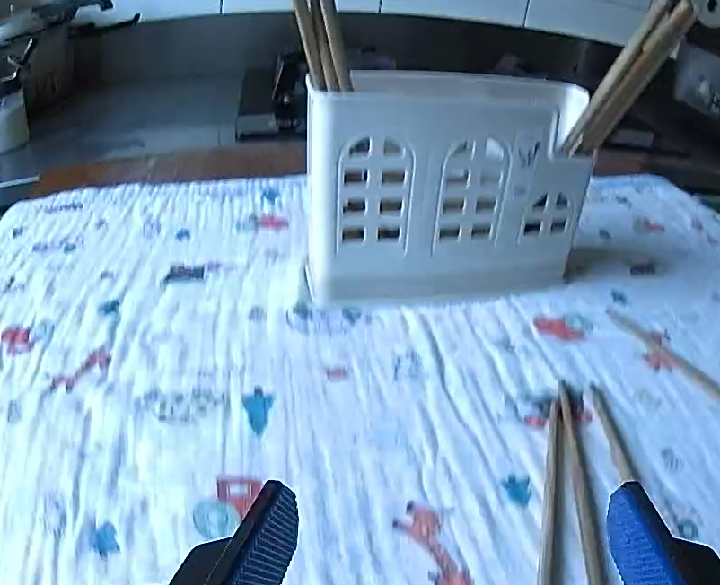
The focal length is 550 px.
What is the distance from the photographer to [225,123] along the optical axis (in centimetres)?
75.6

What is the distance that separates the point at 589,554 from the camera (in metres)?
0.21

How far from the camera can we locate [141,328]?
1.133 ft

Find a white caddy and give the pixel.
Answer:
[447,191]

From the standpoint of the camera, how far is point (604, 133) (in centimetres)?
32.2

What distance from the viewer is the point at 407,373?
1.029ft

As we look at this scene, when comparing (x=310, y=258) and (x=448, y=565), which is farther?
(x=310, y=258)

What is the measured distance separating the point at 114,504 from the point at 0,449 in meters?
0.09

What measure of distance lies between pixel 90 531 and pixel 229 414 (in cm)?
9.8

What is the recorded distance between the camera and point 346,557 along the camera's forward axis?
8.53 inches

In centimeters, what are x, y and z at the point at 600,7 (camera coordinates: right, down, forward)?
(53.2, -69.5, 110.0)

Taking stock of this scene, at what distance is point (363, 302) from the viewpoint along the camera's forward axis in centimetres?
37.3

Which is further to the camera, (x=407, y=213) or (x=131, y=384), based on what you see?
(x=407, y=213)

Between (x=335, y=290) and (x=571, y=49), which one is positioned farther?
(x=571, y=49)

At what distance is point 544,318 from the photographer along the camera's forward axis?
0.36m

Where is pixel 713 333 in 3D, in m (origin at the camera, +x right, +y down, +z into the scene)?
(0.265, 0.026, 0.357)

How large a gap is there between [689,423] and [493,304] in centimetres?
15.6

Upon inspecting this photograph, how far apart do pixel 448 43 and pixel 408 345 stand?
0.96m
